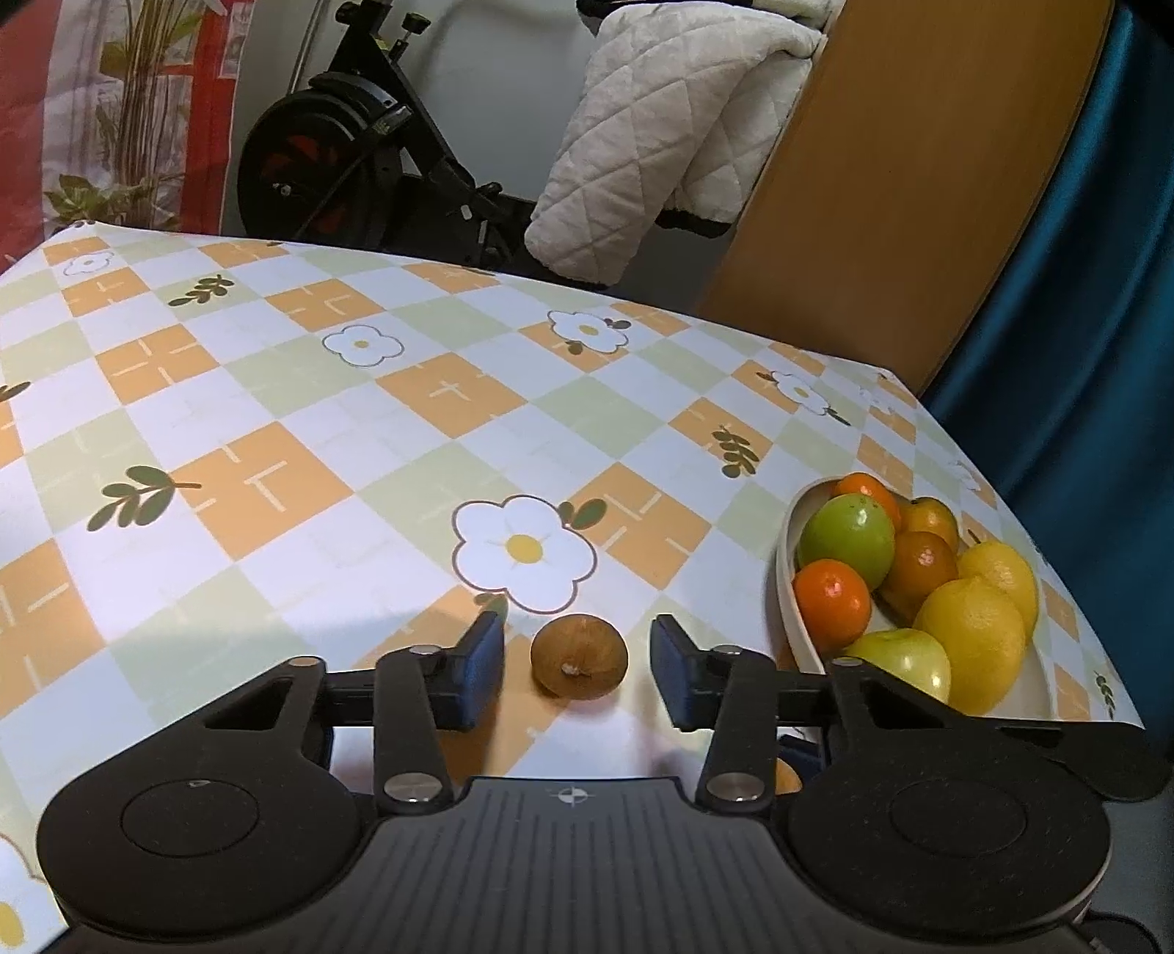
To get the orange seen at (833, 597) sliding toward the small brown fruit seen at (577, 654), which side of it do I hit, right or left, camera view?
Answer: Right
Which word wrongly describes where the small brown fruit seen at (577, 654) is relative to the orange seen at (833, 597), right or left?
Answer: Right
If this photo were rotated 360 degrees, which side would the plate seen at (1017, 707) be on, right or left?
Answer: Right
